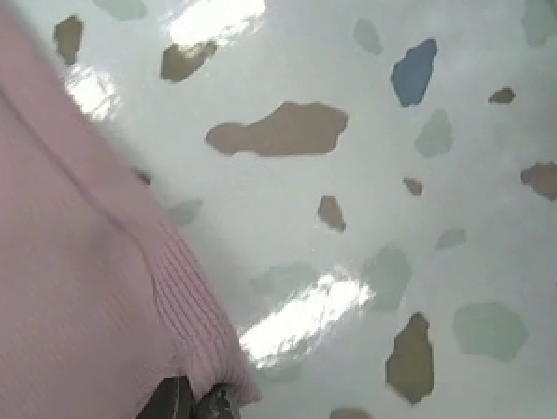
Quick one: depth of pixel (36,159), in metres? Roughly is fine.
0.15
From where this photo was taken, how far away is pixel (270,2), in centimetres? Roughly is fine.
17
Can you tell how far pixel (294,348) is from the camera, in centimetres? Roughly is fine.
16
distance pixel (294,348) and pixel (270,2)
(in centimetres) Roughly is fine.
8
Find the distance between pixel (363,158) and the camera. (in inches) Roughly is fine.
7
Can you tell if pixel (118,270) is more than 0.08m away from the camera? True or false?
True.
